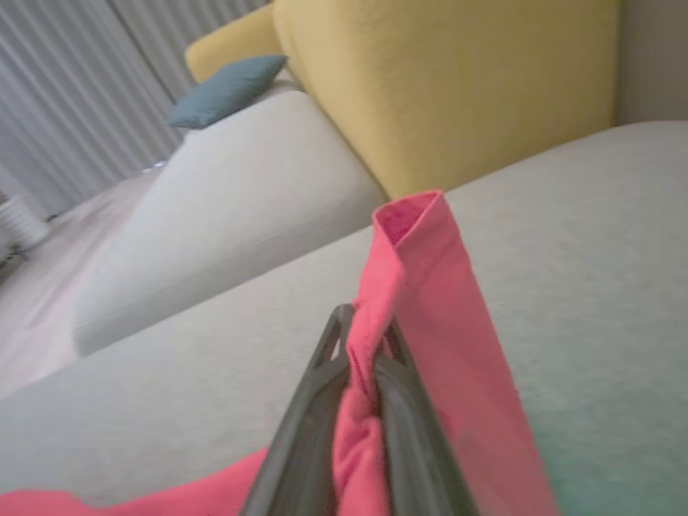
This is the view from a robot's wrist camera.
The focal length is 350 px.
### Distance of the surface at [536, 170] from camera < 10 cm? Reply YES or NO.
NO

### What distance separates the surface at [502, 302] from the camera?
21.2 cm

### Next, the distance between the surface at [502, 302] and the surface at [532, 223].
8.6 cm

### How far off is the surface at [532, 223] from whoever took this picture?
26.3 cm

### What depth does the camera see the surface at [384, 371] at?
7.6 cm

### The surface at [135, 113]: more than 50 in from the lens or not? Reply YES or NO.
YES

